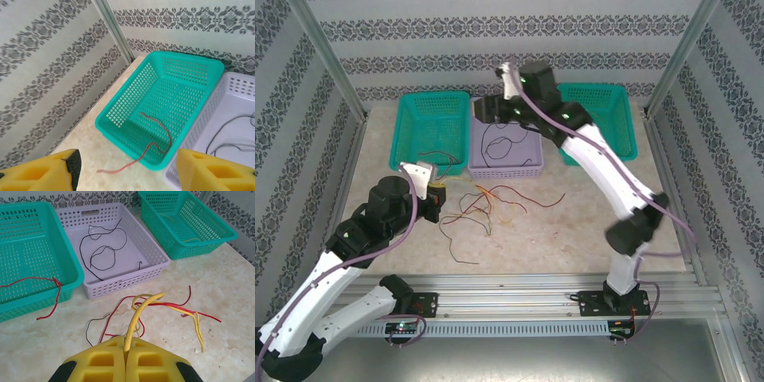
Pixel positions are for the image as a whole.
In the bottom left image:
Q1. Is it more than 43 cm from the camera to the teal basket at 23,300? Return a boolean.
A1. false

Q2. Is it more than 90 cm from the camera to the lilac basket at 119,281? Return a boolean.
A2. false

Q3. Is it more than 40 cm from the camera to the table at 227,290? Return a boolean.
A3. true

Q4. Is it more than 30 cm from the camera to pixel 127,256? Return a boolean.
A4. true

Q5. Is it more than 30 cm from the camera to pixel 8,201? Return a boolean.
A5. true

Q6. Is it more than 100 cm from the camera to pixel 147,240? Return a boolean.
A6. false

